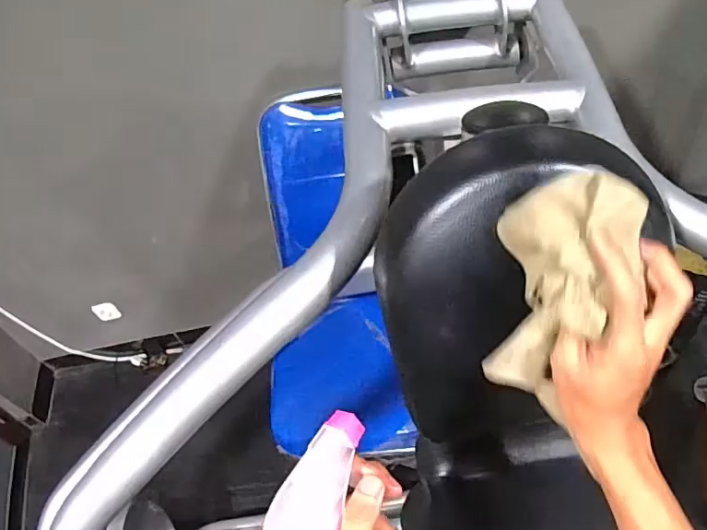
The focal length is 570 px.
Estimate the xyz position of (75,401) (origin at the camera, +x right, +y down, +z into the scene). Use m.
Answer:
(-0.995, 0.420, 1.776)

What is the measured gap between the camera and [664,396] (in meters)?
1.33

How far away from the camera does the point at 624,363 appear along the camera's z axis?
30.8cm

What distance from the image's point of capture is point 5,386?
6.039 feet

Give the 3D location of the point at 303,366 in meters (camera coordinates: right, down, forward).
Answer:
(-0.114, 0.221, 1.238)

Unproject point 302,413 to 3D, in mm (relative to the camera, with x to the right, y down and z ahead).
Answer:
(-115, 316, 1198)

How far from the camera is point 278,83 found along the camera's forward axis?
1.11m

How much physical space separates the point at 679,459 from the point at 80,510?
140.9cm

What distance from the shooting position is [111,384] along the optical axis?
1775 mm

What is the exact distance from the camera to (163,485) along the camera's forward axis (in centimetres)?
147.0

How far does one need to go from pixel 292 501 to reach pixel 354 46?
21.89 inches

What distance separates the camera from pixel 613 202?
0.30 m

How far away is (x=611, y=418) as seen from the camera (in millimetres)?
329

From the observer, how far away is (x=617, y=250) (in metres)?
0.30
